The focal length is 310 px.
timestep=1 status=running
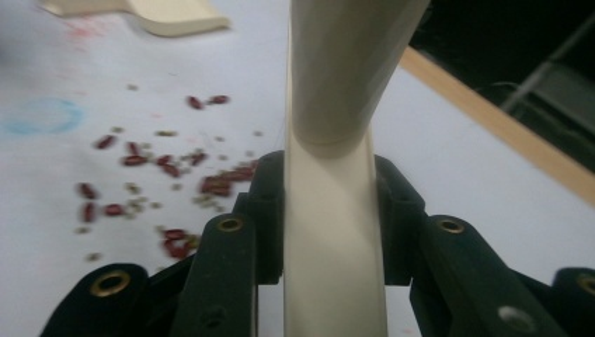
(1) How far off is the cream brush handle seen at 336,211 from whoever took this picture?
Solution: 0.086 meters
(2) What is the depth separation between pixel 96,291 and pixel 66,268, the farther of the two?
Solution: 0.132 meters
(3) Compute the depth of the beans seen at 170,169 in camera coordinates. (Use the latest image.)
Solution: 0.246 meters
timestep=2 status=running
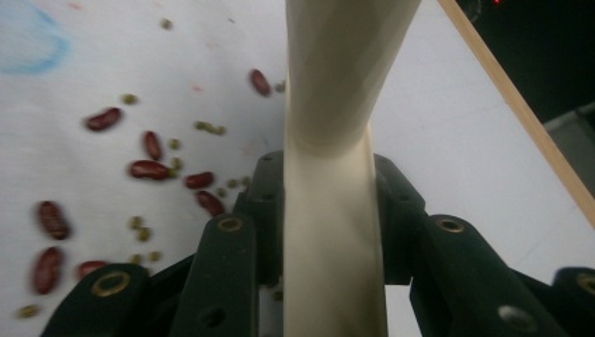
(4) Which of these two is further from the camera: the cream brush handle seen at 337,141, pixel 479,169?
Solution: pixel 479,169
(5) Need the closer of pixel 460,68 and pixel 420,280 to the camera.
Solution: pixel 420,280
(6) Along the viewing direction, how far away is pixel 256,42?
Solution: 0.200 meters
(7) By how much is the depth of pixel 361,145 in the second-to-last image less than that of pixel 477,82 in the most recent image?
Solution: 0.215 meters
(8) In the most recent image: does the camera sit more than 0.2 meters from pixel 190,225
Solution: no
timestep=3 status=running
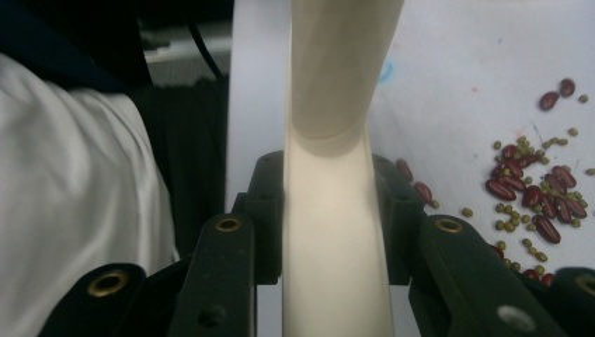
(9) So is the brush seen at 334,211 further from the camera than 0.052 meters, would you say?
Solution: yes
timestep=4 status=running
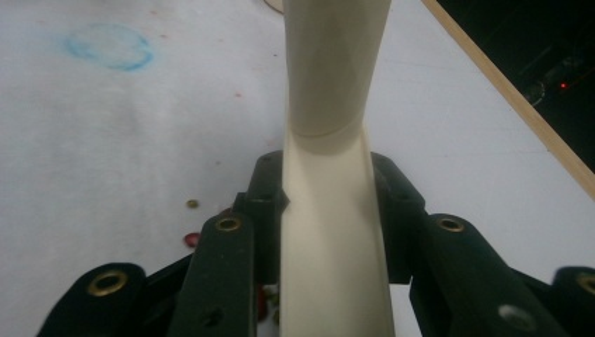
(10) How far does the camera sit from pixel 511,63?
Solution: 1.314 meters
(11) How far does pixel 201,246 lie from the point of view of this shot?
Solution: 0.065 meters
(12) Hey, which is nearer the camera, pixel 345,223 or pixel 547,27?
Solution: pixel 345,223
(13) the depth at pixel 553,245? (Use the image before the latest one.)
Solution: 0.164 meters
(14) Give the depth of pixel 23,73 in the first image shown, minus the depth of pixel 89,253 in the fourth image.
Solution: 0.153 meters
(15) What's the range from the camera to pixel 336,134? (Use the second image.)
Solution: 0.091 meters
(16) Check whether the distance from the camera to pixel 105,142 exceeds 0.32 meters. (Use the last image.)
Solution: no
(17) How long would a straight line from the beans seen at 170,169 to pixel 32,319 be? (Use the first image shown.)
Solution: 0.122 meters
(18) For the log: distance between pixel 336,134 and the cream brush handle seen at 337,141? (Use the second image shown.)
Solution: 0.003 meters
